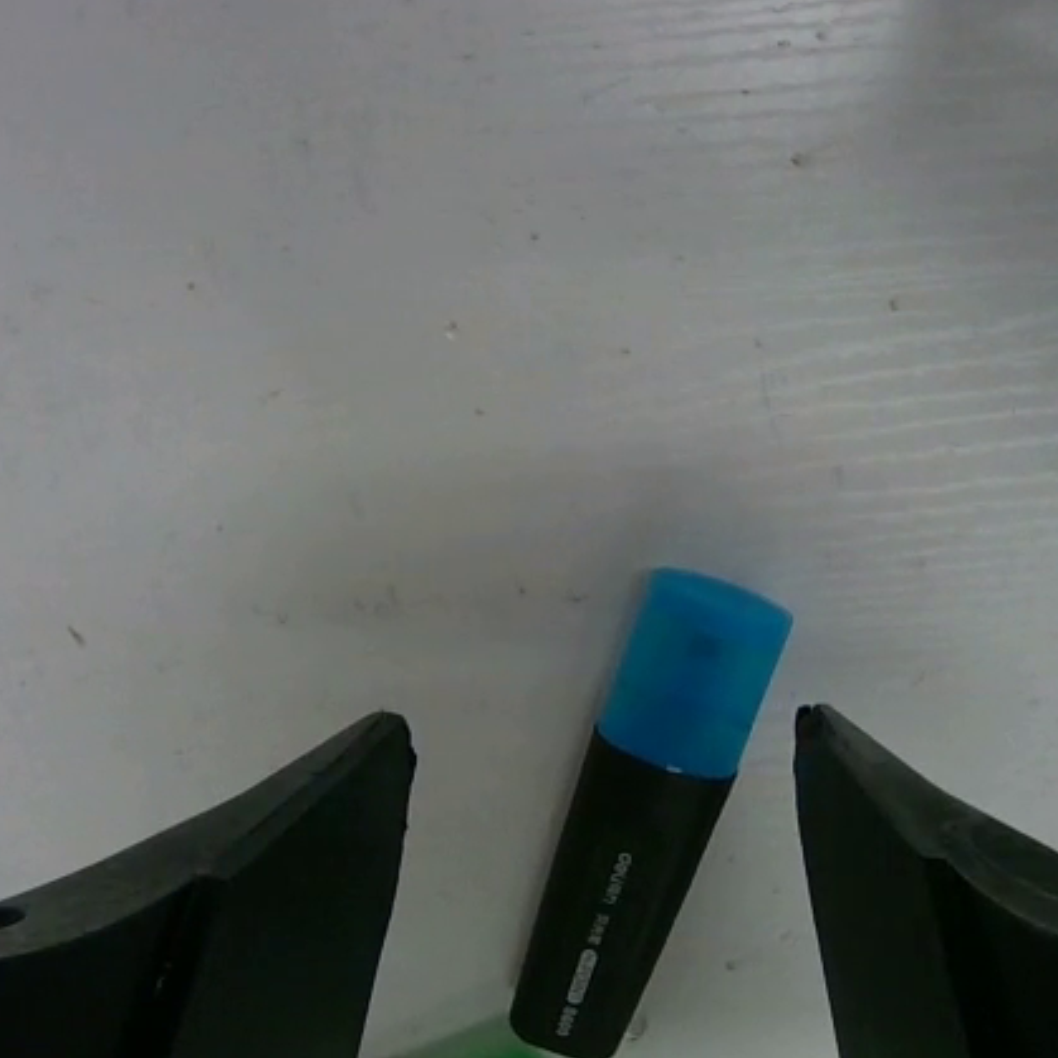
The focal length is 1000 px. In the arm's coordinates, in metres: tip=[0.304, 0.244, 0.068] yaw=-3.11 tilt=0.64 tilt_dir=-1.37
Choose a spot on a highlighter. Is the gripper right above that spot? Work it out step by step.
Highlighter: at (708, 642)
Going straight down, the gripper lands at: (623, 678)
Error right in the image ≈ 0.015 m
Error up in the image ≈ 0.008 m
Image right, in the arm's axes = (cos(yaw), sin(yaw)) = (cos(-3.11), sin(-3.11)) = (-1.000, -0.032)
Image up, in the arm's axes = (-sin(yaw), cos(yaw)) = (0.032, -1.000)
Move = error right · image right + error up · image up = 0.015 · (-1.000, -0.032) + 0.008 · (0.032, -1.000) = (-0.015, -0.008) m
Goal = tip + move = (0.304, 0.244) + (-0.015, -0.008) = (0.289, 0.236) m
Length of the move = √((-0.015)² + (-0.008)²) = 0.017 m
Lined up (within 0.02 m)? 0.017 < 0.02, so yes
